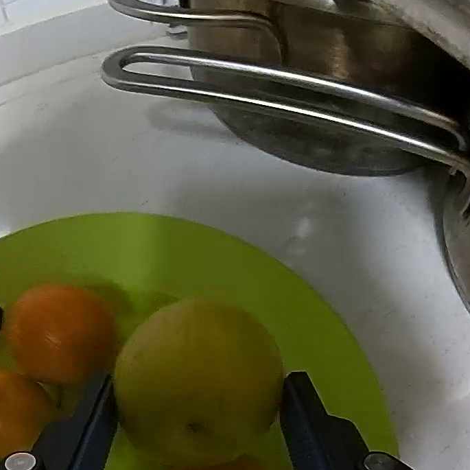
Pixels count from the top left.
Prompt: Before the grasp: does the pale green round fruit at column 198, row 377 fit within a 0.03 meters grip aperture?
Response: No.

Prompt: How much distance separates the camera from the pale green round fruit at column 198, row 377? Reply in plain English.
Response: In this image, the depth of the pale green round fruit at column 198, row 377 is roughly 9.5 centimeters.

